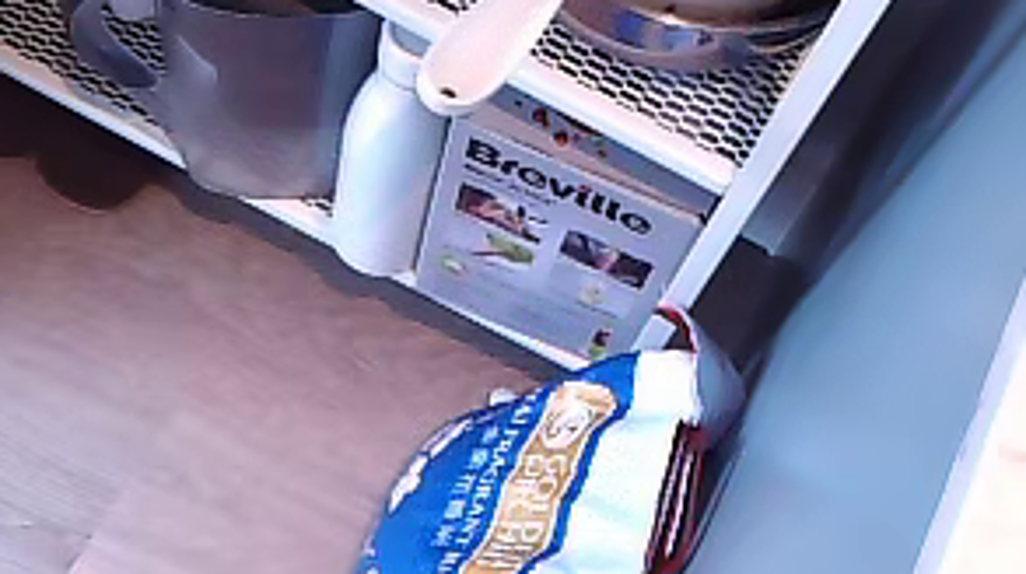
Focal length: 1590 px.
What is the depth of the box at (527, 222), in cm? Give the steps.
Real span ≈ 16.6 cm
Endpoints: (438, 175), (660, 293)
Span in the image = √((660 − 438)² + (293 − 175)²) = 251 px
Depth = focal length × real span ÷ span in the image = 1590 × 16.6 ÷ 251 = 105.2 cm
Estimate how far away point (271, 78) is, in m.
1.037
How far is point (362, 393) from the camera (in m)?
1.281
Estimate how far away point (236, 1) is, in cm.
96.9
